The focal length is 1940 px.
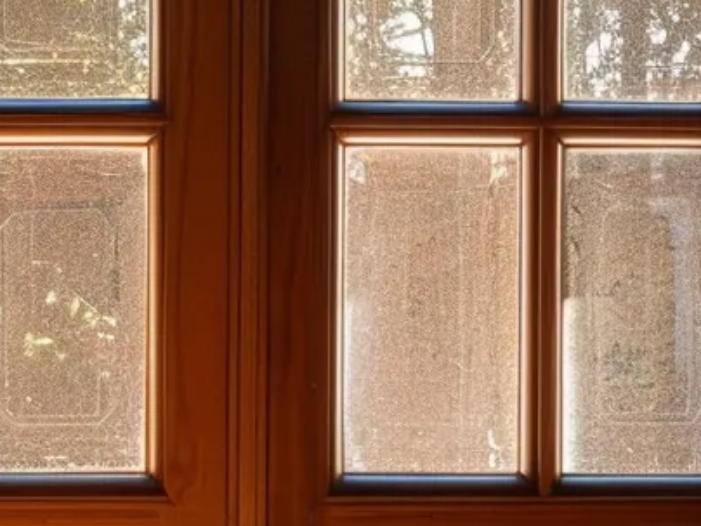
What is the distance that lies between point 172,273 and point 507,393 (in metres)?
0.34

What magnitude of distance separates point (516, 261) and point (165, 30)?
40 cm

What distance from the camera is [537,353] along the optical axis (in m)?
1.85

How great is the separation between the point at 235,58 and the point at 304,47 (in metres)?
0.07

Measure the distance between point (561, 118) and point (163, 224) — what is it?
388mm

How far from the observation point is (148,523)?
1.83 meters

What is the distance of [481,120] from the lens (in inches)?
72.8

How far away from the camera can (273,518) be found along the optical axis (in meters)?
1.83

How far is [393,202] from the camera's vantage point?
1.85 meters

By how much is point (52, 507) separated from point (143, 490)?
0.29ft

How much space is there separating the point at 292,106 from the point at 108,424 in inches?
13.7

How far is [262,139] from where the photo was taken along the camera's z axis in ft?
6.00

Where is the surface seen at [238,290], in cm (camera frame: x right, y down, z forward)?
(-11, 3, 182)

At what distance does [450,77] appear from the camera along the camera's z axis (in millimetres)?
1869

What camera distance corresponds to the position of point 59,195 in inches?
72.2

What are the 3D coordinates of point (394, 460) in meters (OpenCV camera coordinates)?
(0.04, 0.19, 1.85)

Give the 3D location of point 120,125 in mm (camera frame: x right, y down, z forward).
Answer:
(-217, -128, 1824)

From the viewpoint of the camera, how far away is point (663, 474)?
1.88 metres
